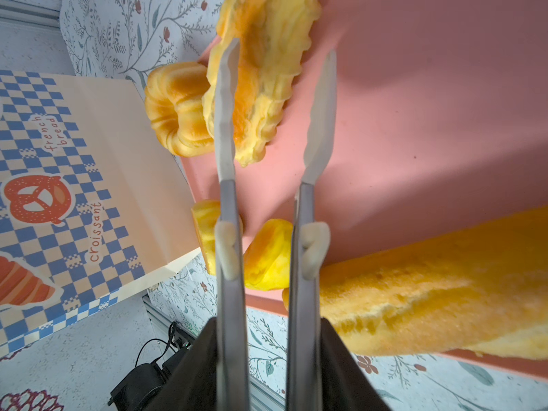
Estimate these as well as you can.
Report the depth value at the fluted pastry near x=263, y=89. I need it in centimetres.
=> ~15.8 cm
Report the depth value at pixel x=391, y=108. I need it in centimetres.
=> ~14.4 cm
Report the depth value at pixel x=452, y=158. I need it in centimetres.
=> ~13.2 cm
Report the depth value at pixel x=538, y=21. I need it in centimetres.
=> ~10.0 cm
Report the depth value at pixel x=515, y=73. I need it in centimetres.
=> ~10.8 cm
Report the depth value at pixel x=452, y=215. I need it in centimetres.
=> ~14.0 cm
